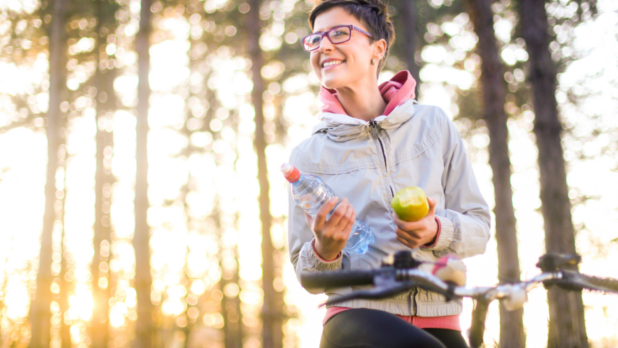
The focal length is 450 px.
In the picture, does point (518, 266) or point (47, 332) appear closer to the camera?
point (518, 266)

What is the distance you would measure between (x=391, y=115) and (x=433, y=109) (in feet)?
0.96

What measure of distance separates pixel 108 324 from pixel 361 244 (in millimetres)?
14774

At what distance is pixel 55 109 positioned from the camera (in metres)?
10.1

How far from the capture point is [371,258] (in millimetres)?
2007

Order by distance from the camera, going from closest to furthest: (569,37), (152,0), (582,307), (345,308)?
(345,308) → (582,307) → (569,37) → (152,0)

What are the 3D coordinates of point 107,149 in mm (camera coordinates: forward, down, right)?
(13883, -742, -6161)

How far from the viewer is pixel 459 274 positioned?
52.7 inches

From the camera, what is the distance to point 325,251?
6.18ft

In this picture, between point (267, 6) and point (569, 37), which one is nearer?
point (569, 37)

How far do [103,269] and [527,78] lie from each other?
1452cm

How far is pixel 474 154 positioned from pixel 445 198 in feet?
29.4

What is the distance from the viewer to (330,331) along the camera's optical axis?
6.01 feet

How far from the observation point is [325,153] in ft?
7.26

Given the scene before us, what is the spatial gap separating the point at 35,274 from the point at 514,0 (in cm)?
1335

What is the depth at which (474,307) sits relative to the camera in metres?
1.37

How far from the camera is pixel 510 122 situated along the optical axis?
10.3m

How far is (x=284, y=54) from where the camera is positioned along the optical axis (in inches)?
416

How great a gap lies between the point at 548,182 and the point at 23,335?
11517 mm

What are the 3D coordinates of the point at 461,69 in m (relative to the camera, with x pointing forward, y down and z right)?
(9.58, -2.25, 3.28)

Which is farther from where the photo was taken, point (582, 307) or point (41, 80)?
point (41, 80)

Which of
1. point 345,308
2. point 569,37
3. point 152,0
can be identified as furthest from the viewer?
point 152,0

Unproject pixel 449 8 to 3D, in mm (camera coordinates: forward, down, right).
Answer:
(9311, -3458, 2934)
